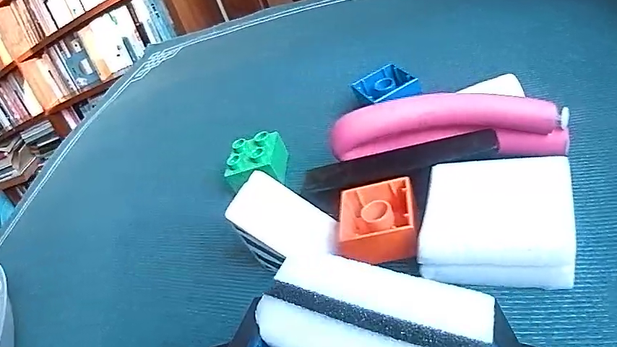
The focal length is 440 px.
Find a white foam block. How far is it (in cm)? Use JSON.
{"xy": [279, 225], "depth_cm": 19.7}
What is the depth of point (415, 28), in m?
0.37
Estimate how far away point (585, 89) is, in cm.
24.0
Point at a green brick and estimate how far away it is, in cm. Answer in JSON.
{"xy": [263, 153], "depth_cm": 25.0}
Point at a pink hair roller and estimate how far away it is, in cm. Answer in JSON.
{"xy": [532, 127], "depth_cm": 19.2}
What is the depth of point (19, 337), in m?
0.23
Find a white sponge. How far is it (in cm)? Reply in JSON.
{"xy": [396, 345], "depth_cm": 9.0}
